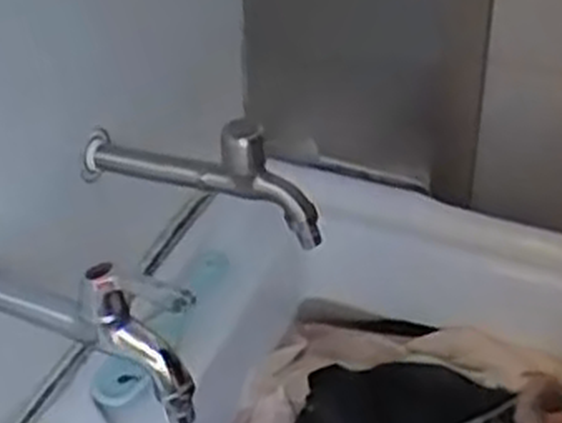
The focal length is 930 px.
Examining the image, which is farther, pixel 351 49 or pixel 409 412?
pixel 351 49

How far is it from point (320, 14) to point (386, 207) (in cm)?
22.4

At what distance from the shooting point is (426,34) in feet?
3.41

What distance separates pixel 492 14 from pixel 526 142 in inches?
6.14

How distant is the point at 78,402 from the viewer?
2.229 feet

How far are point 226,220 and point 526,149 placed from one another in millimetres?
402

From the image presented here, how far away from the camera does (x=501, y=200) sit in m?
1.08

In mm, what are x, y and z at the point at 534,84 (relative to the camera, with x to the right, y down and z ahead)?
(277, -140, 1043)

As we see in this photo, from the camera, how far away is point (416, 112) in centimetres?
108.2

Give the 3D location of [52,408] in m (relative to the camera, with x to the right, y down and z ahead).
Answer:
(-0.169, 0.145, 0.681)

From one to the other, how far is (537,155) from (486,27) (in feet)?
0.55

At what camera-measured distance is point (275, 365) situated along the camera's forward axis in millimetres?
866

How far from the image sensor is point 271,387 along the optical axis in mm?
837

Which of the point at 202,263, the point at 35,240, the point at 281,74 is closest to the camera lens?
the point at 35,240

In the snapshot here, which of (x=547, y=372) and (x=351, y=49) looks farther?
(x=351, y=49)

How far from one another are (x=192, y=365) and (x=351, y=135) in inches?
15.78

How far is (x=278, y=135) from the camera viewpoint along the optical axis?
3.284ft

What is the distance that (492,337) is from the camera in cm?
87.0

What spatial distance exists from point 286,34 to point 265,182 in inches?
15.05

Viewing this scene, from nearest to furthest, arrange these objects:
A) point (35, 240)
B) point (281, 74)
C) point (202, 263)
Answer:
point (35, 240) < point (202, 263) < point (281, 74)

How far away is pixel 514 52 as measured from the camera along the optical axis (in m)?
1.02

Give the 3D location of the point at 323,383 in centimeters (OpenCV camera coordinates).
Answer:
(3.4, 14.3, 78.6)
